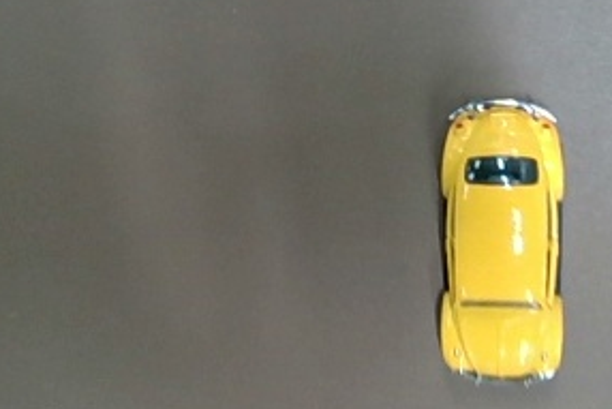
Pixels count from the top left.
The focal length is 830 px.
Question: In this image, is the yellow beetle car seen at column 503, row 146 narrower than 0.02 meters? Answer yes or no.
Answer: no

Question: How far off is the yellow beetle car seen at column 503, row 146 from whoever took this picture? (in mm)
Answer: 309 millimeters from the camera.

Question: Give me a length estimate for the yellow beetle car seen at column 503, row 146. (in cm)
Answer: around 10.8 centimeters

